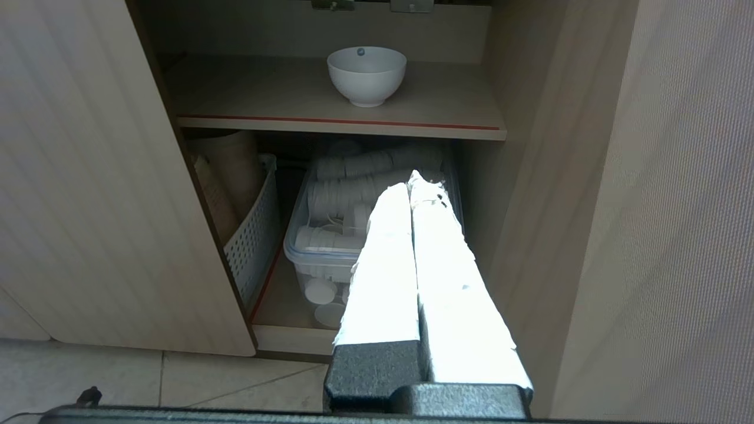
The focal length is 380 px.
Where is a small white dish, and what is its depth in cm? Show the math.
Position in the image: (366, 74)
Edges: (329, 77), (404, 77)
Size in pixels = 404 - 329 = 75 px
True size ≈ 10.8 cm
Distance = focal length * true size / size in pixels = 380 * 10.8 / 75 = 54.7 cm
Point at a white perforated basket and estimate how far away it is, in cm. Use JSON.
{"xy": [251, 235], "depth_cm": 75.8}
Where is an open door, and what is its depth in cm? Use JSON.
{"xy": [677, 235], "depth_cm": 21.0}
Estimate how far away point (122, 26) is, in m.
0.356
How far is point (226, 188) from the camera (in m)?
0.737
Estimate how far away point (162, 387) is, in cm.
75.2
